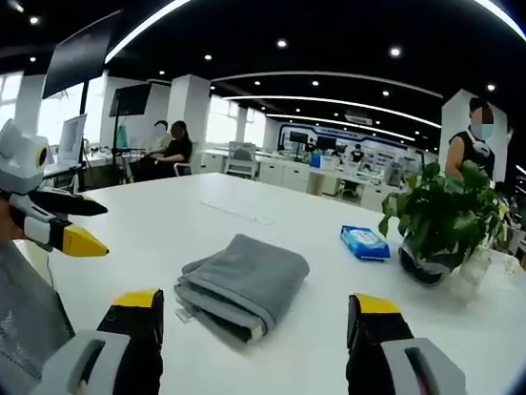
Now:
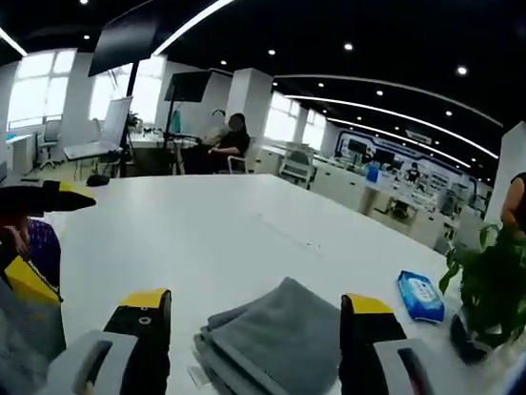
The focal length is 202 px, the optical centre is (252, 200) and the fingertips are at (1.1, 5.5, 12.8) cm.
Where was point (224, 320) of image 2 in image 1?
[195, 267]
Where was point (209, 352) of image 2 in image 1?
[186, 291]
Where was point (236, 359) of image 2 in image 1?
[209, 287]
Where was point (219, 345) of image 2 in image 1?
[194, 282]
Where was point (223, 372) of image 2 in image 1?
[200, 301]
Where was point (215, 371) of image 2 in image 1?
[194, 303]
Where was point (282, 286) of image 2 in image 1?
[235, 240]
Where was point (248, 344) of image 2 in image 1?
[216, 278]
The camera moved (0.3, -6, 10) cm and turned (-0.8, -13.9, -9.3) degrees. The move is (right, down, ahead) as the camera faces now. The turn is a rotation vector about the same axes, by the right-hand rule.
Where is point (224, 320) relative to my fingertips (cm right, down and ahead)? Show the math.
Match in image 1: (195, 267)
Lens distortion: too large to triangulate
Depth ≈ 22.7 cm
Right of the camera ≈ -3.6 cm
Down from the camera ≈ 15.7 cm
From the fingertips = (right, down, depth) - fingertips = (-3.6, 15.7, 22.7) - (1.1, 5.5, 12.8) = (-4.7, 10.2, 9.9) cm
Would the fingertips close on that exact spot? no
